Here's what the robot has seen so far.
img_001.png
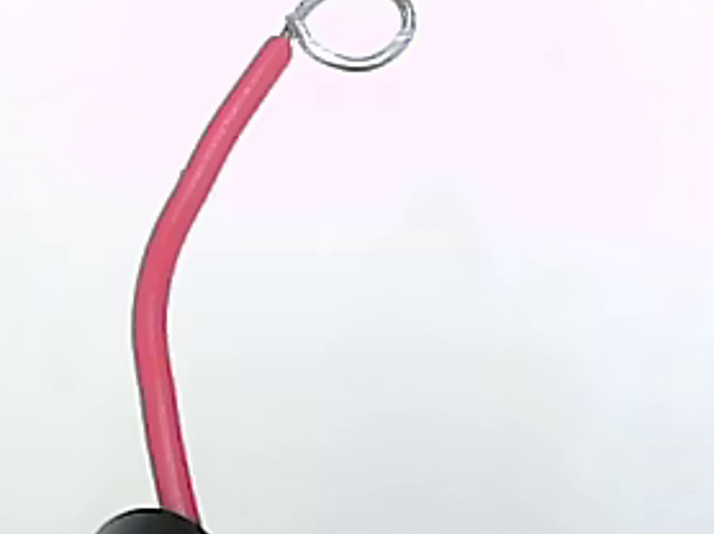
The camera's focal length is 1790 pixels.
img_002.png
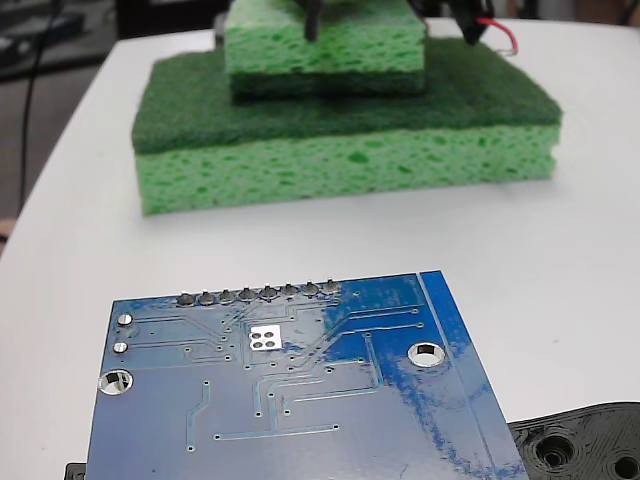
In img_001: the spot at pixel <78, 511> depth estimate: 23.9 cm
